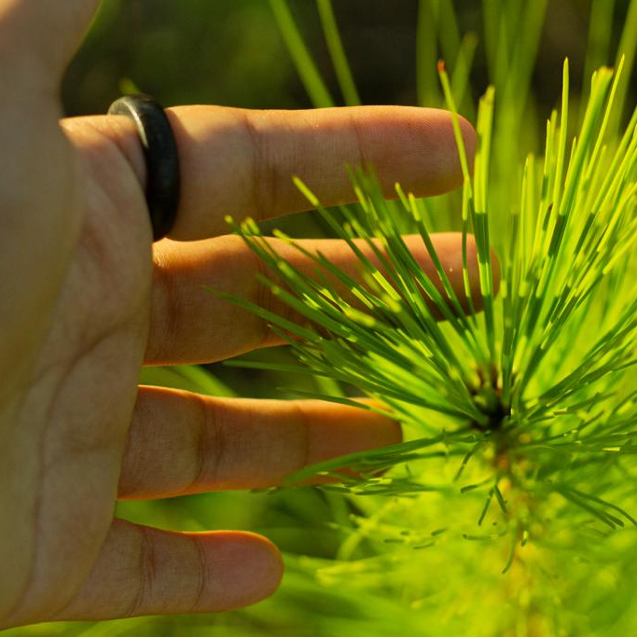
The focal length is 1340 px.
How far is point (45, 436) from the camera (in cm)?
22.0
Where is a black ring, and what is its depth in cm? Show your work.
Position in the image: (156, 158)
Opposite edges: (140, 94), (169, 230)
Span in pixels = sqrt((169 - 140)^2 + (230 - 94)^2) = 139 px
True span: about 2.3 cm
Distance from the camera = focal length * true span / span in pixels = 1340 * 2.3 / 139 = 22.2 cm
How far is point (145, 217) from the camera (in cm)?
22.4
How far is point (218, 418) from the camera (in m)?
0.249
